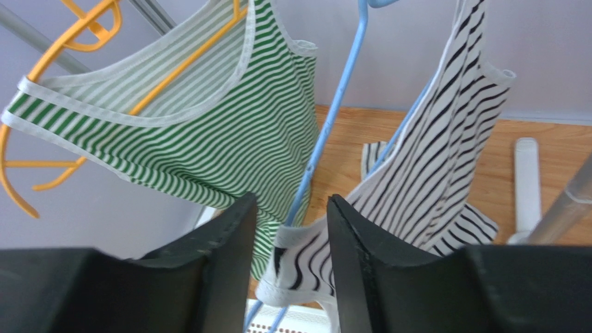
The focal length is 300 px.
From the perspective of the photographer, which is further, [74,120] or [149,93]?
[149,93]

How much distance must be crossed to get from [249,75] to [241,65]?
0.057 ft

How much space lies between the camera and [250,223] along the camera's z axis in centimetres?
11.8

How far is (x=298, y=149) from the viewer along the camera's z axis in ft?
1.694

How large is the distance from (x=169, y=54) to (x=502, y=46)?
46.5 centimetres

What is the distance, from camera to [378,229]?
0.317ft

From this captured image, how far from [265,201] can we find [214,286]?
1.375ft

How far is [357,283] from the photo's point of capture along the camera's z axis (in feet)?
0.236

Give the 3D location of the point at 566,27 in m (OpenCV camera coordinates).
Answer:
(0.357, -0.179, 0.385)

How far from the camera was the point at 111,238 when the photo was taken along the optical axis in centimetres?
63.4

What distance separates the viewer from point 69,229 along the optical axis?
0.562 metres

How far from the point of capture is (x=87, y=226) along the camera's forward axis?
23.17 inches

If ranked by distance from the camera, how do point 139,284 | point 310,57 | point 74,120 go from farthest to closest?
1. point 310,57
2. point 74,120
3. point 139,284

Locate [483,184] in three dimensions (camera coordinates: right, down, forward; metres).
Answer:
(0.327, 0.033, 0.507)

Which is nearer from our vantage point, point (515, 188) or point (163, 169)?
point (163, 169)

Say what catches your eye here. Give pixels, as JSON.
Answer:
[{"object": "blue hanger", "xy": [327, 124]}]

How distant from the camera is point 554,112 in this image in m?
0.507

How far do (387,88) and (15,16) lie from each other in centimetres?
57.3
